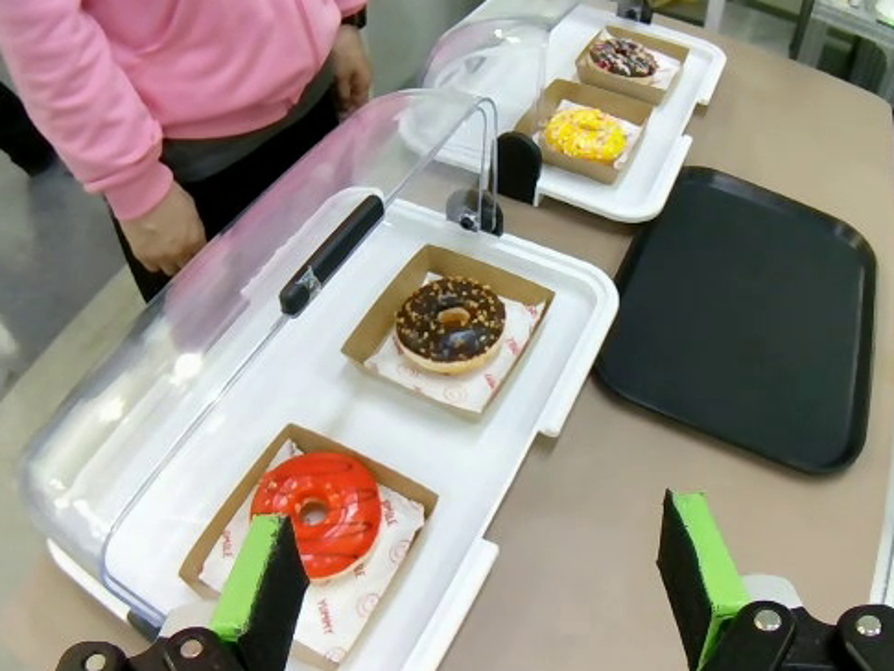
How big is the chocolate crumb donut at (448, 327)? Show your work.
Real size ≈ 9.0 cm
Edge pixels: (395, 325), (504, 325)
Size in pixels = 504 - 395 = 109 px
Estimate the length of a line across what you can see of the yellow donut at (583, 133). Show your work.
Real size ≈ 9.2 cm
Edge pixels: (545, 125), (625, 141)
Size in pixels = √((625 - 545)² + (141 - 125)²) = 82 px
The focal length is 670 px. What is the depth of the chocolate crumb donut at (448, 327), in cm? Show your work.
Distance = focal length × real size / size in pixels = 670 × 9.0 / 109 = 55.3 cm
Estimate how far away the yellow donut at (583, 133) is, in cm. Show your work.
Distance = focal length × real size / size in pixels = 670 × 9.2 / 82 = 75.2 cm
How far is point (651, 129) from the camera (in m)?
0.774
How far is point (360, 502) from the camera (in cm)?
44.3
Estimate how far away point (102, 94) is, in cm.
52.8
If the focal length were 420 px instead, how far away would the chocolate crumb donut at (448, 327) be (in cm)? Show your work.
Distance = focal length × real size / size in pixels = 420 × 9.0 / 109 = 34.7 cm
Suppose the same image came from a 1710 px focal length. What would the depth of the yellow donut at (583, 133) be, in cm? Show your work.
Distance = focal length × real size / size in pixels = 1710 × 9.2 / 82 = 191.9 cm
